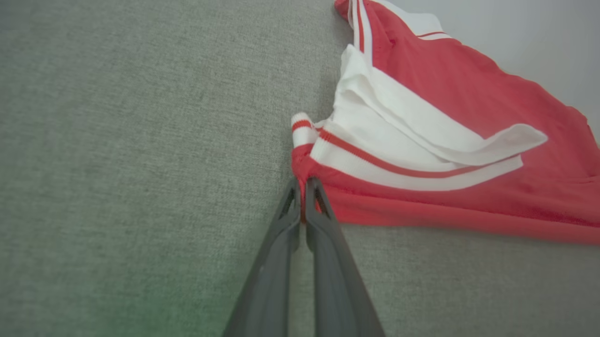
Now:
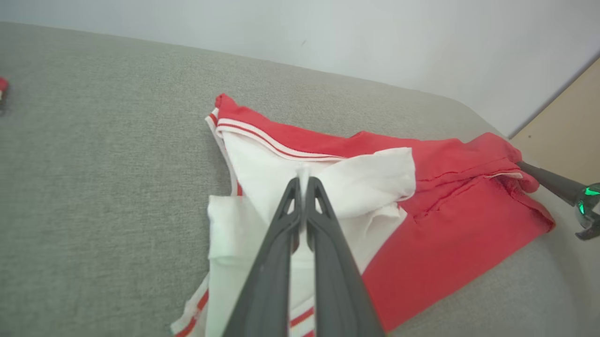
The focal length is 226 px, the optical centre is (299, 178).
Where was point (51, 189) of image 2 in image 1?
[188, 13]
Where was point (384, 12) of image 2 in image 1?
out of view
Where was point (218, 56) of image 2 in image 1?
out of view
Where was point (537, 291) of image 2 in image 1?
out of view
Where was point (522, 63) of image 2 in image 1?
out of view
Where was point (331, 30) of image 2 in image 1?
out of view
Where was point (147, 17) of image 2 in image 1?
out of view
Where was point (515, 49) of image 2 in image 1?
out of view
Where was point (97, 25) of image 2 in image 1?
out of view
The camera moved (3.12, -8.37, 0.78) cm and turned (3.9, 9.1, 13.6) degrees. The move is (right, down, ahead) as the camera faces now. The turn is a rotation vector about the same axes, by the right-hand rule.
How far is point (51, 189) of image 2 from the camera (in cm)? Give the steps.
Same point in image 1: (188, 13)
Lens distortion: too large to triangulate
Estimated depth ~ 12.8 cm
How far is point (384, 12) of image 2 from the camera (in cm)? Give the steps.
Same point in image 1: out of view, so can't triangulate
Estimated depth ~ 51.9 cm
